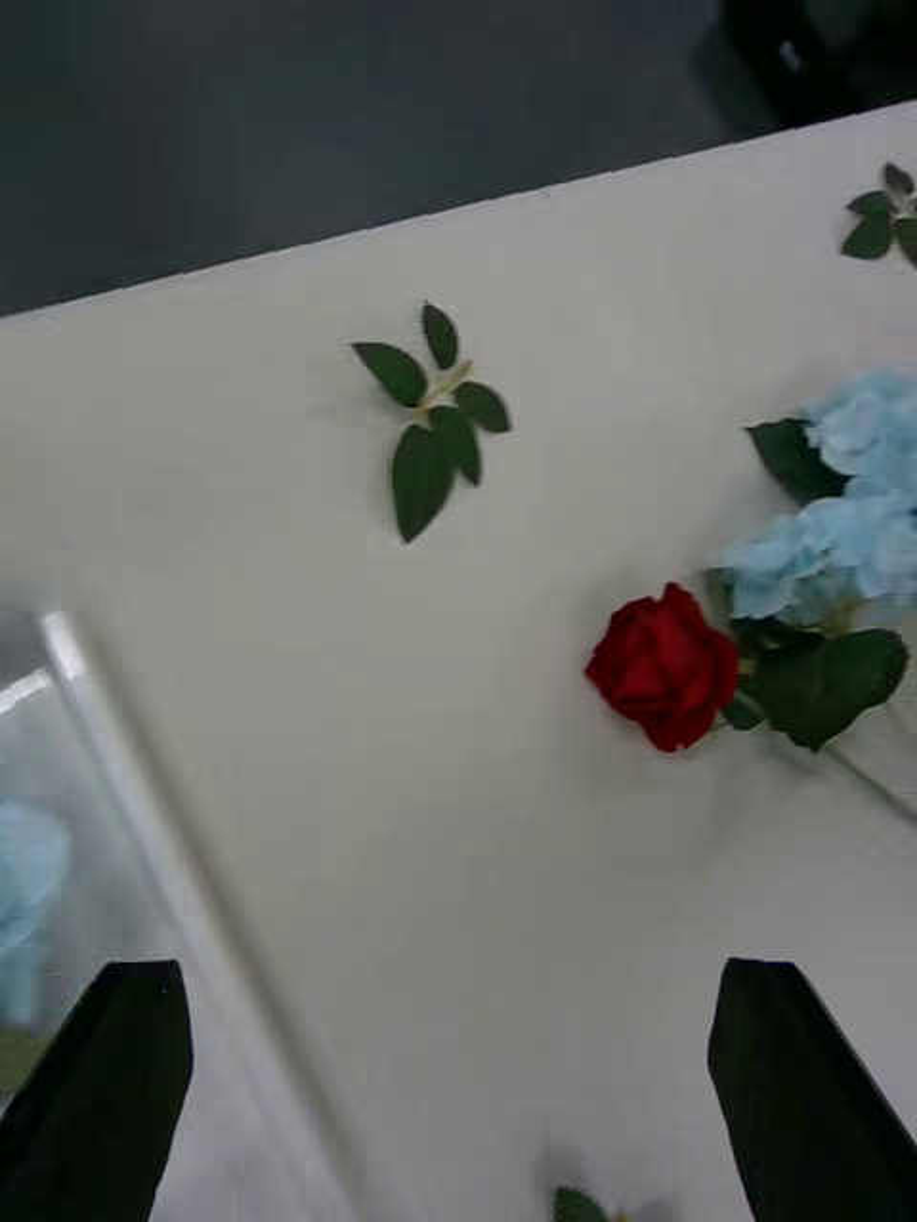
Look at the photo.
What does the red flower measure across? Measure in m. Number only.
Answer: 0.081
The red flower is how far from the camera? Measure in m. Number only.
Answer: 0.415
